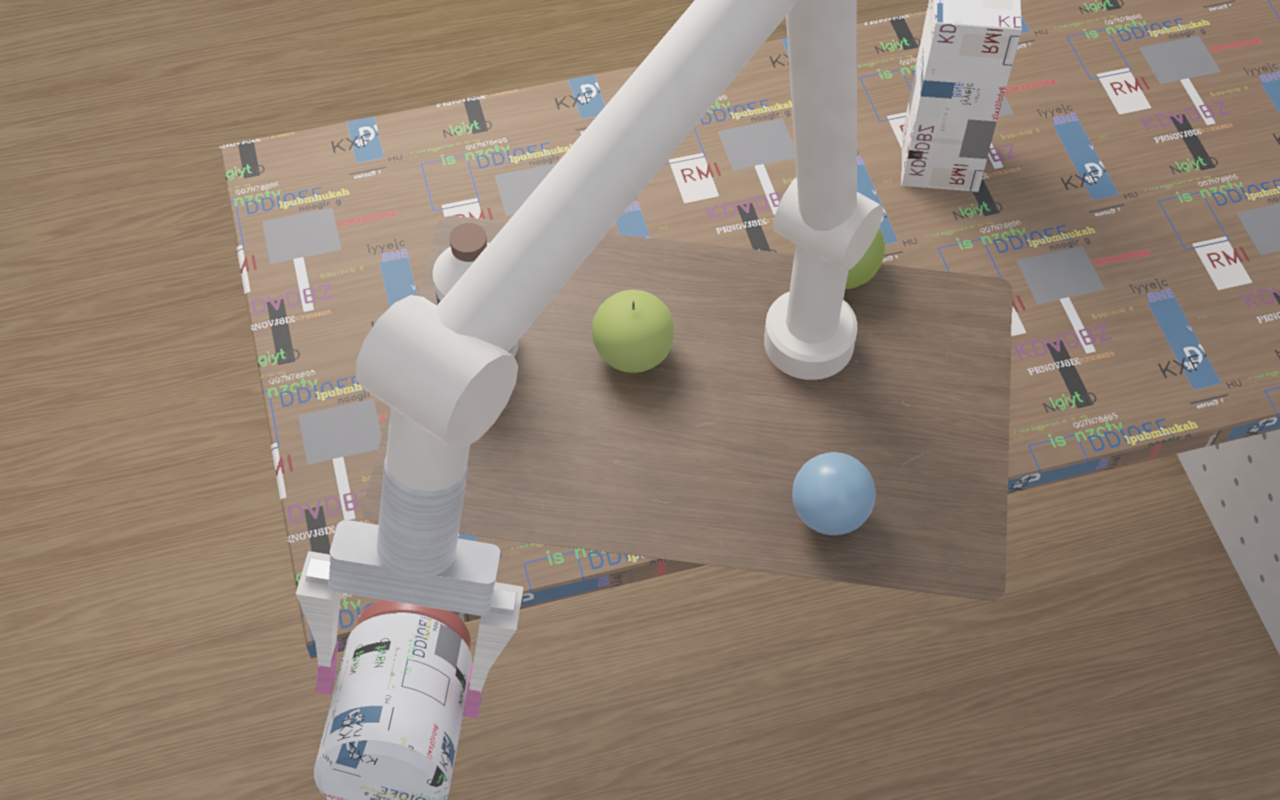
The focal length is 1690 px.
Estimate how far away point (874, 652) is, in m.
2.206
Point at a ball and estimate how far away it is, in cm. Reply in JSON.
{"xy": [833, 493], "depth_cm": 133.0}
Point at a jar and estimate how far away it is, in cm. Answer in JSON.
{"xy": [396, 706], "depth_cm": 106.8}
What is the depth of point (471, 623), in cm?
222.5
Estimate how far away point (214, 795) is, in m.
2.096
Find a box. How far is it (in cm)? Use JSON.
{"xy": [958, 91], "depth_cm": 147.2}
